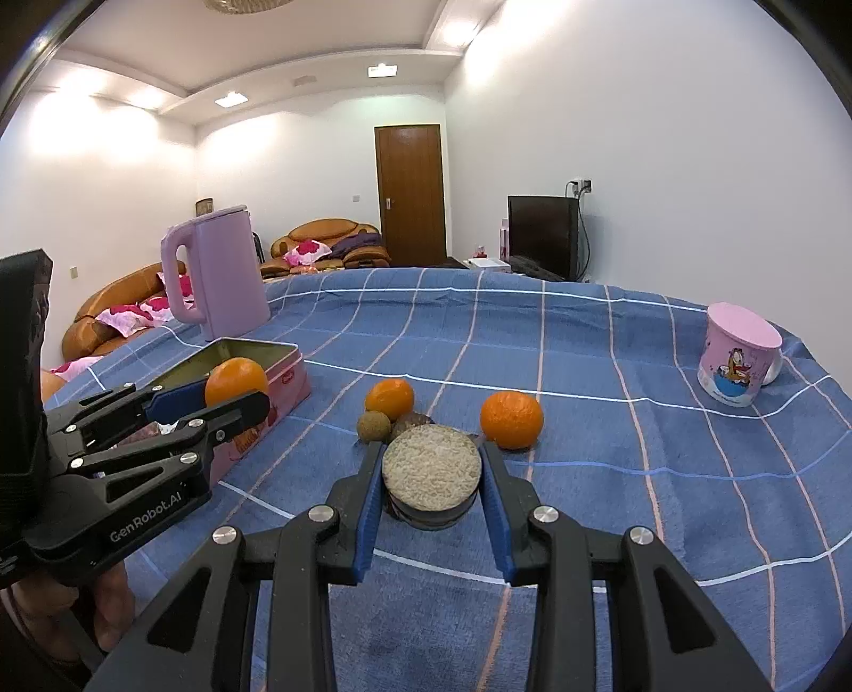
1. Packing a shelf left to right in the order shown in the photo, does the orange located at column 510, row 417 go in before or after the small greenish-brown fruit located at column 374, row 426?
After
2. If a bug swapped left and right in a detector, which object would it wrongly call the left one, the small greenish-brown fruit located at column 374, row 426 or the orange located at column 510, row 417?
The orange
